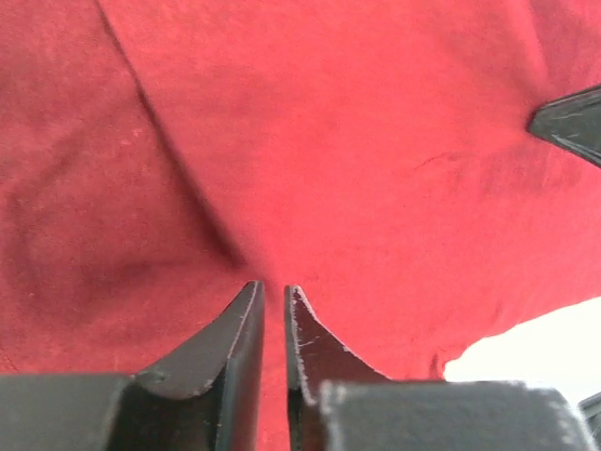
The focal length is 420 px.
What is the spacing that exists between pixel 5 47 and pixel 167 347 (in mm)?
125

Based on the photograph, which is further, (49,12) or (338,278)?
(338,278)

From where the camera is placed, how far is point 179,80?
0.150 m

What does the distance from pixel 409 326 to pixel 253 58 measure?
18.1 cm

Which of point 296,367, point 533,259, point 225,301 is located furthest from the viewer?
point 533,259

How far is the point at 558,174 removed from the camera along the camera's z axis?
0.287 m

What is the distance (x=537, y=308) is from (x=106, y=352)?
0.313 m

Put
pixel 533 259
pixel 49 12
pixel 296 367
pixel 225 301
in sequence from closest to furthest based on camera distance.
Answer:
1. pixel 296 367
2. pixel 49 12
3. pixel 225 301
4. pixel 533 259

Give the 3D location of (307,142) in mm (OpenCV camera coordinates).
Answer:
(3, -36, 183)

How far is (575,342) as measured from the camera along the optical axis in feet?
1.276

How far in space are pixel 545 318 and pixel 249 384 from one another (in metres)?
0.319

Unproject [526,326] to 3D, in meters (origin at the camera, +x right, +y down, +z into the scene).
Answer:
(0.180, 0.080, 0.334)

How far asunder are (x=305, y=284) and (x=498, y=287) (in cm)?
16.4

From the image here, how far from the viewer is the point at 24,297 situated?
0.486ft

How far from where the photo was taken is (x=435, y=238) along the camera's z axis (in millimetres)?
246

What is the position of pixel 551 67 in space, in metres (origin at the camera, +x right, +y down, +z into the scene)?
(0.149, -0.093, 0.247)

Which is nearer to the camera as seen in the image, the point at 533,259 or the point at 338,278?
the point at 338,278

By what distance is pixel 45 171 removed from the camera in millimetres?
139

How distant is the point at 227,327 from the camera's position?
10.1 centimetres

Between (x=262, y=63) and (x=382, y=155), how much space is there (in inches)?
2.97

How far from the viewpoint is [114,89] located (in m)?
0.141

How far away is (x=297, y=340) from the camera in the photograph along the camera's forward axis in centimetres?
9.4

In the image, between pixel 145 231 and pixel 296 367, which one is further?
pixel 145 231
